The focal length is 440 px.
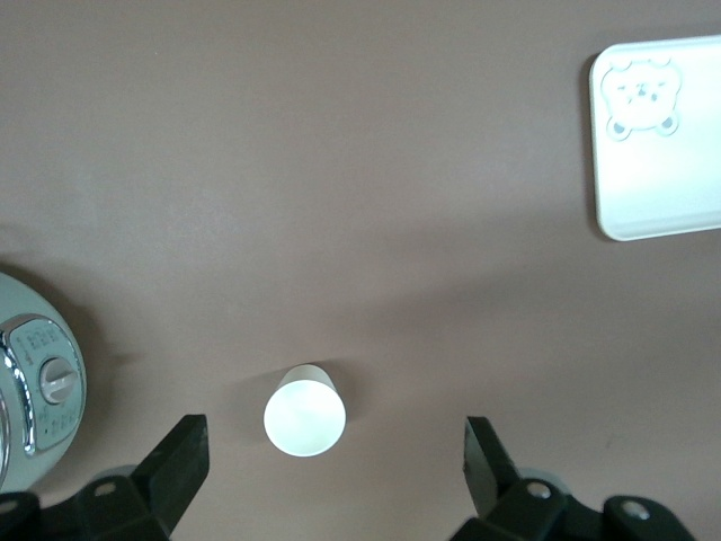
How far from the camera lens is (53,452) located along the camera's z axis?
0.400m

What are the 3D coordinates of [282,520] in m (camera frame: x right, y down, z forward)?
(-0.097, 0.289, 0.513)

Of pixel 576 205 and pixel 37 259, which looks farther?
pixel 576 205

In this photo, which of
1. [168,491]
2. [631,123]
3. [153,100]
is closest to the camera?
[168,491]

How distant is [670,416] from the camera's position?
0.561 m

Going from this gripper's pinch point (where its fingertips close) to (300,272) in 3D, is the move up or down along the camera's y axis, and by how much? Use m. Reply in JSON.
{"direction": "up", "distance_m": 0.066}

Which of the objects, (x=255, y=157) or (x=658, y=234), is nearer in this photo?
(x=255, y=157)

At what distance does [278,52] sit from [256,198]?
0.509ft

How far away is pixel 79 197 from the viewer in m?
0.448

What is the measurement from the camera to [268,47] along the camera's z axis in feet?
1.492

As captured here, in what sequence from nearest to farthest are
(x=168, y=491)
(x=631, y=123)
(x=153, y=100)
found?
(x=168, y=491)
(x=153, y=100)
(x=631, y=123)

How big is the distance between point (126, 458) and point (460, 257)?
17.27 inches

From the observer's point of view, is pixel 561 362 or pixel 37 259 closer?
pixel 37 259

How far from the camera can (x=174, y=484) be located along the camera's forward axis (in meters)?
0.124

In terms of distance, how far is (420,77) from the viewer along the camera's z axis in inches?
18.78

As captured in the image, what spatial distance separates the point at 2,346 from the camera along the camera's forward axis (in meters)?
0.352

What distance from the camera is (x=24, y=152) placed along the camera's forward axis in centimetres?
43.7

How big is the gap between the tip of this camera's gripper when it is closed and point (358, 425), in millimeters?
366

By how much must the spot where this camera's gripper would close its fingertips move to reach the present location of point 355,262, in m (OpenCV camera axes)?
(0.001, -0.077, 0.326)

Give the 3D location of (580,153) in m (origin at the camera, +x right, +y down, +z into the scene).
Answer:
(0.254, -0.142, 0.508)

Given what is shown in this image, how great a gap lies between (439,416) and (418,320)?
12.1 centimetres

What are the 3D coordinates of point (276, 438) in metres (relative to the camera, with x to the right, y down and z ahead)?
(-0.083, 0.155, 0.411)

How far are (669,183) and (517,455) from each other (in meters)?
0.381

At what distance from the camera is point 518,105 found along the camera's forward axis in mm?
493

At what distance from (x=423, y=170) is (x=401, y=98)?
8.1 centimetres

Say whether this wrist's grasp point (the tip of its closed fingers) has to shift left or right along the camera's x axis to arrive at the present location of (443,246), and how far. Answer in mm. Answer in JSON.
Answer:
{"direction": "right", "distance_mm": 101}
